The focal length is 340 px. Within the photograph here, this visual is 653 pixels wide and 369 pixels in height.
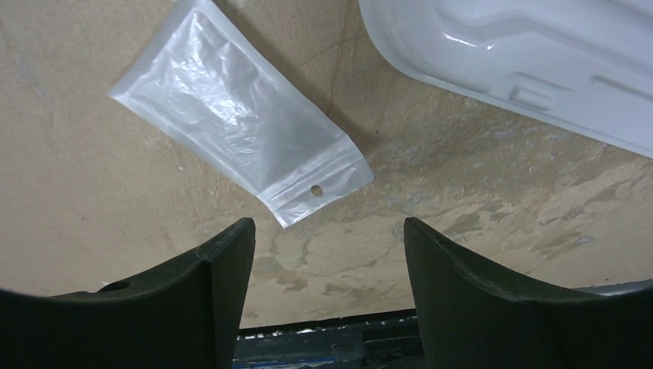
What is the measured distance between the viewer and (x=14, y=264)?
0.22 metres

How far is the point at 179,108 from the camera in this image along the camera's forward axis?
0.438 ft

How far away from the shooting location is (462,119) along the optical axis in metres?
0.14

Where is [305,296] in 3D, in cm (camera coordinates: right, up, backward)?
(-2.0, -7.9, -24.8)

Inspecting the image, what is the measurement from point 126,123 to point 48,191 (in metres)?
0.07

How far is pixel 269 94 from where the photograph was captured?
128 millimetres

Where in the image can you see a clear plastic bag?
(239, 131)

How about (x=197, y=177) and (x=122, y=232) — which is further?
(x=122, y=232)

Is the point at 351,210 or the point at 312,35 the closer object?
the point at 312,35

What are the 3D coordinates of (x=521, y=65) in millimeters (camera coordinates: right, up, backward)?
(62, 41, -108)

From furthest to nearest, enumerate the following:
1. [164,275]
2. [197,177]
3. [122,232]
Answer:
1. [122,232]
2. [197,177]
3. [164,275]

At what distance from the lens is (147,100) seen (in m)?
0.13

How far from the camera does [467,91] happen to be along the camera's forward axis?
11.7 cm

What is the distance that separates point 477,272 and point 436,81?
0.216 ft

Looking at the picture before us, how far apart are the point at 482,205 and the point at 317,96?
0.11 metres

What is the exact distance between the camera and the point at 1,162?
16.0 centimetres

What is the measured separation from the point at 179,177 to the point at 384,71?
11.1cm

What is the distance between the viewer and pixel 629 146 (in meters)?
0.13
